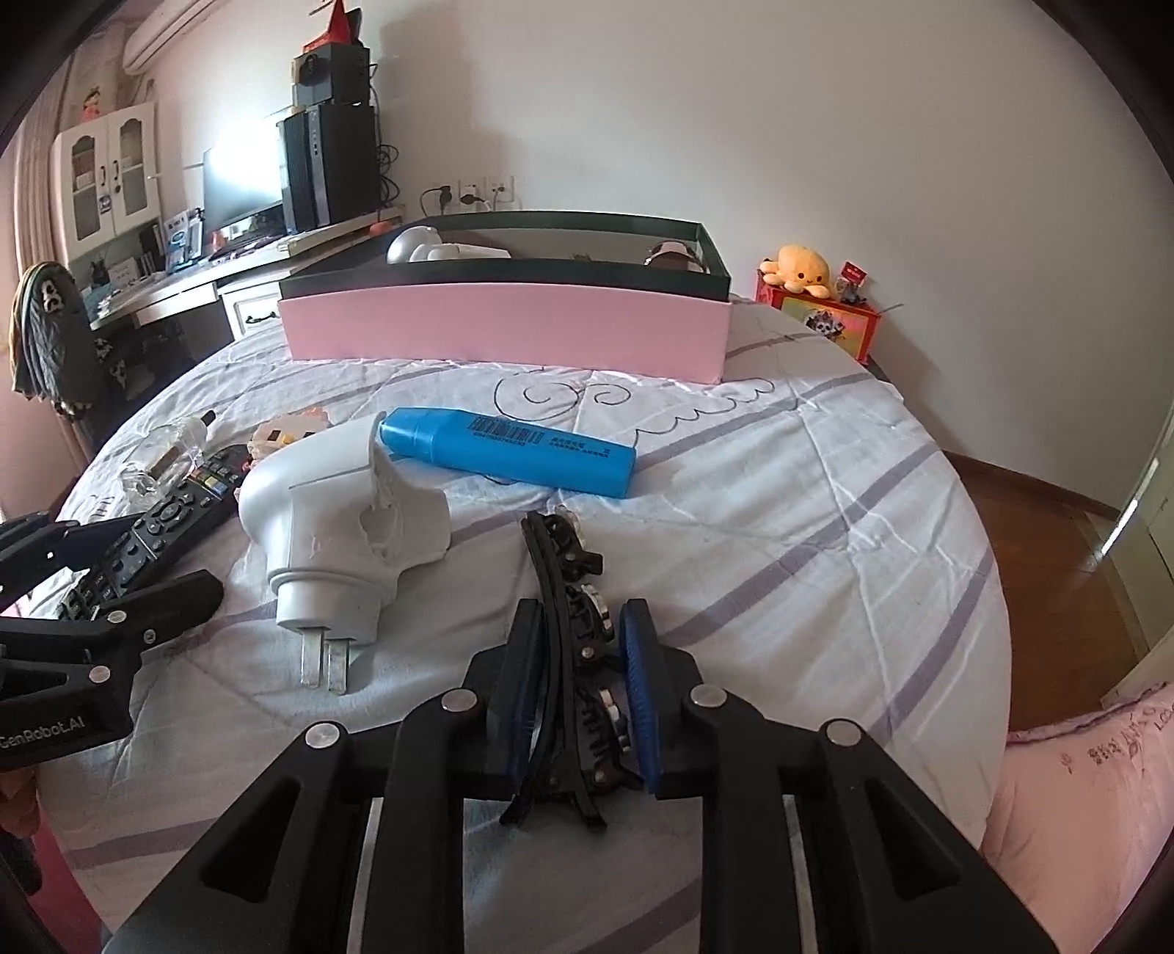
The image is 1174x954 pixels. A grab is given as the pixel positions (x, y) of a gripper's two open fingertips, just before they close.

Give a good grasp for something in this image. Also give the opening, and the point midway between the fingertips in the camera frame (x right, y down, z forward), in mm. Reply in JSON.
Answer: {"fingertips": [[241, 605], [455, 494]], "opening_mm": 71, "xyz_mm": [-64, 13, 112]}

